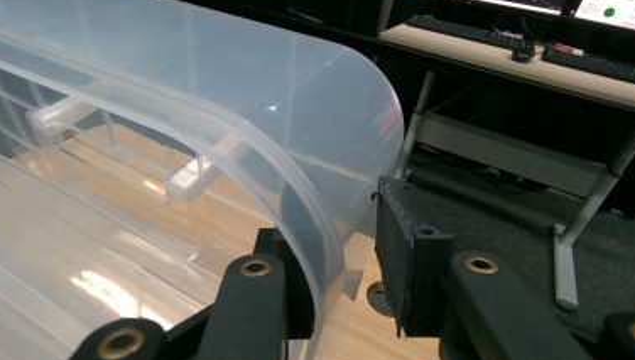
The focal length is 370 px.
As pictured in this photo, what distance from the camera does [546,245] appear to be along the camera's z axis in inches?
62.09

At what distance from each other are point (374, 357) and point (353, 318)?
44mm

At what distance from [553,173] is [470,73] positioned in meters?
0.814

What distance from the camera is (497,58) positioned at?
3.541 ft

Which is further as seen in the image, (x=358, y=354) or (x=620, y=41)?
(x=620, y=41)

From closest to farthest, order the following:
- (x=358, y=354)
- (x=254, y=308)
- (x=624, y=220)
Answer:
(x=254, y=308) → (x=358, y=354) → (x=624, y=220)

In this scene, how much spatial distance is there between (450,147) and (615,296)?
838 millimetres

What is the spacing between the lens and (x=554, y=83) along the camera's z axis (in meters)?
0.948

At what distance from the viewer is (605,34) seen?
4.459ft

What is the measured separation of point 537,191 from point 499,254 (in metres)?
0.654

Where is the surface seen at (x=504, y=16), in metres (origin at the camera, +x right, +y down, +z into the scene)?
(0.717, -0.630, 1.407)

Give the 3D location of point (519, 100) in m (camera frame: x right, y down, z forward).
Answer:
(0.969, -0.381, 1.760)

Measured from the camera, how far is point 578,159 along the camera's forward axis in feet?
4.785

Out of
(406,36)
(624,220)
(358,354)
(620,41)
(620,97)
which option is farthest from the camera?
(624,220)

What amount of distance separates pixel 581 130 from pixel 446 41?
3.368 feet

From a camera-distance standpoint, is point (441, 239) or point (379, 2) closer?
point (441, 239)

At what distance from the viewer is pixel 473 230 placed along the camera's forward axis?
1.594 m

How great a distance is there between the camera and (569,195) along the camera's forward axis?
6.401 ft

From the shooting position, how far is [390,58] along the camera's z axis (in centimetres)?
102.7

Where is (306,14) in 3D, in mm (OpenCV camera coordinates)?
(-49, -745, 1649)

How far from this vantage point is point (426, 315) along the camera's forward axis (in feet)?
0.256

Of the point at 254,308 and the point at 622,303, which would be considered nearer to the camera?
the point at 254,308

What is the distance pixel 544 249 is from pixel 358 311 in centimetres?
150.3
